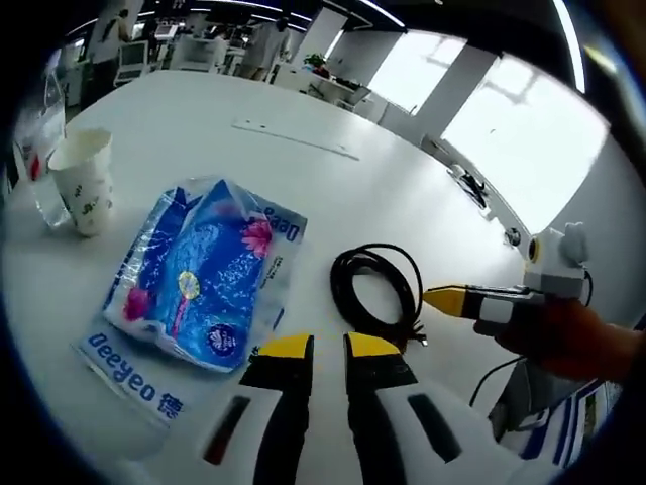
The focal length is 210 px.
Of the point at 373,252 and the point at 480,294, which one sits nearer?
the point at 480,294

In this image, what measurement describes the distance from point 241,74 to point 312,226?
279.6 centimetres

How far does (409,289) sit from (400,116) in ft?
5.583

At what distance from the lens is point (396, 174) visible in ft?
1.735

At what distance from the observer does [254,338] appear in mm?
129

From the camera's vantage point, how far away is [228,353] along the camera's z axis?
0.358 ft

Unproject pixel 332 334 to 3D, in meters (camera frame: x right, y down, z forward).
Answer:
(0.003, 0.079, 0.168)

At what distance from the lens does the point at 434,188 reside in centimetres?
65.6

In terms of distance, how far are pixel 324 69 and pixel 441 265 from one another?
3691 mm

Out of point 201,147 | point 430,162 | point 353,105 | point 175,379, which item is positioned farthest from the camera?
point 353,105

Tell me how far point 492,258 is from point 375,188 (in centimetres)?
48.6

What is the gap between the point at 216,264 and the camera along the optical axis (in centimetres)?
14.3

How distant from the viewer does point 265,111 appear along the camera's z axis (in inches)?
17.30

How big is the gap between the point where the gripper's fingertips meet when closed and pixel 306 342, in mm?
30

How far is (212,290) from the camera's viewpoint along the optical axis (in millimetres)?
130

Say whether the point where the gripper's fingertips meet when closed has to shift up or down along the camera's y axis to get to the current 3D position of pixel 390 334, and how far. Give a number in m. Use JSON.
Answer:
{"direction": "down", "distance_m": 0.038}

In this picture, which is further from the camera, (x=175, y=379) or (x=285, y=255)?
(x=285, y=255)

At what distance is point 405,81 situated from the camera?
281.3 centimetres

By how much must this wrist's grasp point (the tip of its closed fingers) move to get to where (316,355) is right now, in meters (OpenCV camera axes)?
(-0.008, 0.039, 0.026)

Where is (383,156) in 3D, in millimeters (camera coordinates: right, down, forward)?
(162, -256, 593)

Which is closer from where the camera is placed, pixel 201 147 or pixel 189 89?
pixel 201 147

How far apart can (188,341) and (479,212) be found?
122.9cm

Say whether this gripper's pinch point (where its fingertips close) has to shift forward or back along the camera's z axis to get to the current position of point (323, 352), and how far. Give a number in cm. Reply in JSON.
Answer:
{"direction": "forward", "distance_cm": 3.0}

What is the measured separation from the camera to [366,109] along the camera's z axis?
2996mm

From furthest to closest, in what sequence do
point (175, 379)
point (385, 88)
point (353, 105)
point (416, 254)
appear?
point (385, 88) > point (353, 105) > point (416, 254) > point (175, 379)

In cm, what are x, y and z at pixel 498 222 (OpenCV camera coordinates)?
(125.3, -13.5, 121.0)

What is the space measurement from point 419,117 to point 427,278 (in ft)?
10.662
